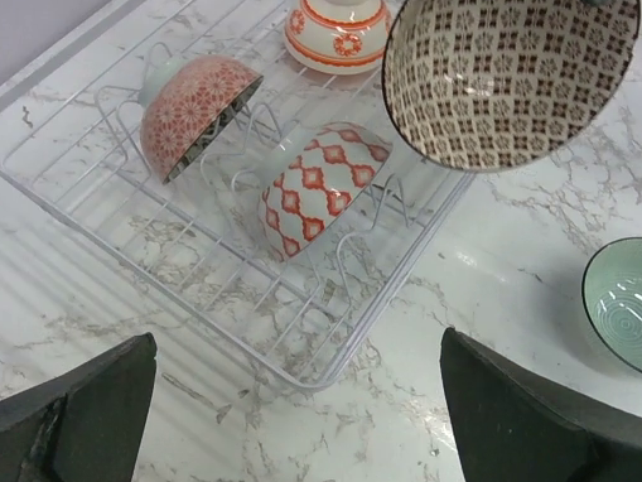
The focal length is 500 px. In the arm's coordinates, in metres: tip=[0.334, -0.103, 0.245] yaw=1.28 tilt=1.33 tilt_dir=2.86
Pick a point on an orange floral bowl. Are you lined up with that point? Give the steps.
Orange floral bowl: at (212, 88)
Going straight down, the gripper lands at: (309, 448)
Error right in the picture ≈ -0.063 m
Error up in the picture ≈ 0.220 m
Picture right, in the arm's axes = (cos(yaw), sin(yaw)) = (cos(1.28), sin(1.28)) = (0.287, 0.958)
Picture up, in the arm's axes = (-sin(yaw), cos(yaw)) = (-0.958, 0.287)
Move = error right × picture right + error up × picture up = -0.063 × (0.287, 0.958) + 0.220 × (-0.958, 0.287) = (-0.229, 0.003) m
New position = tip + move = (0.334, -0.103) + (-0.229, 0.003) = (0.105, -0.100) m
Distance to move = √((-0.229)² + 0.003²) = 0.229 m
Lined up (within 0.02 m)? 0.229 ≥ 0.02, so no
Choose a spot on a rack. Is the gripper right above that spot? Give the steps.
Rack: at (58, 135)
Going straight down, the gripper lands at: (309, 448)
Error right in the picture ≈ -0.240 m
Error up in the picture ≈ 0.288 m
Picture right, in the arm's axes = (cos(yaw), sin(yaw)) = (cos(1.28), sin(1.28)) = (0.287, 0.958)
Picture up, in the arm's axes = (-sin(yaw), cos(yaw)) = (-0.958, 0.287)
Move = error right × picture right + error up × picture up = -0.240 × (0.287, 0.958) + 0.288 × (-0.958, 0.287) = (-0.345, -0.147) m
New position = tip + move = (0.334, -0.103) + (-0.345, -0.147) = (-0.011, -0.250) m
Distance to move = √((-0.345)² + (-0.147)²) = 0.375 m
Lined up (within 0.02 m)? 0.375 ≥ 0.02, so no
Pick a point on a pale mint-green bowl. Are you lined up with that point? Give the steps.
Pale mint-green bowl: at (641, 280)
Going straight down, the gripper lands at: (309, 448)
Error right in the picture ≈ 0.268 m
Error up in the picture ≈ 0.123 m
Picture right, in the arm's axes = (cos(yaw), sin(yaw)) = (cos(1.28), sin(1.28)) = (0.287, 0.958)
Picture up, in the arm's axes = (-sin(yaw), cos(yaw)) = (-0.958, 0.287)
Move = error right × picture right + error up × picture up = 0.268 × (0.287, 0.958) + 0.123 × (-0.958, 0.287) = (-0.041, 0.292) m
New position = tip + move = (0.334, -0.103) + (-0.041, 0.292) = (0.293, 0.189) m
Distance to move = √((-0.041)² + 0.292²) = 0.295 m
Lined up (within 0.02 m)? 0.295 ≥ 0.02, so no
